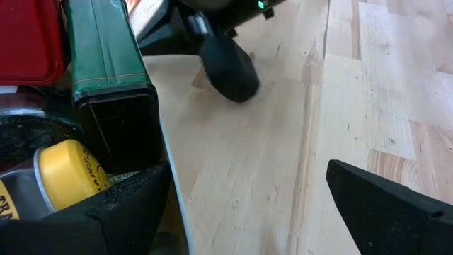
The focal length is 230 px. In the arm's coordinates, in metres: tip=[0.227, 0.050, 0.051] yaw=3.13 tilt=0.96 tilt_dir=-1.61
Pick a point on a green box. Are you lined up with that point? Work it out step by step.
Green box: at (106, 57)
Where the gripper would land if lowered vertically: (238, 210)
Gap right in the image ≈ -0.056 m
Gap up in the image ≈ 0.021 m
Image right, in the arm's axes = (cos(yaw), sin(yaw)) = (cos(3.13), sin(3.13)) = (-1.000, 0.012)
Image up, in the arm's axes = (-sin(yaw), cos(yaw)) = (-0.012, -1.000)
Move = gap right × image right + gap up × image up = -0.056 × (-1.000, 0.012) + 0.021 × (-0.012, -1.000) = (0.056, -0.022) m
New position = tip + move = (0.227, 0.050) + (0.056, -0.022) = (0.283, 0.028) m
Distance to move = √(0.056² + (-0.022)²) = 0.060 m
Lined up (within 0.02 m)? 0.060 ≥ 0.02, so no
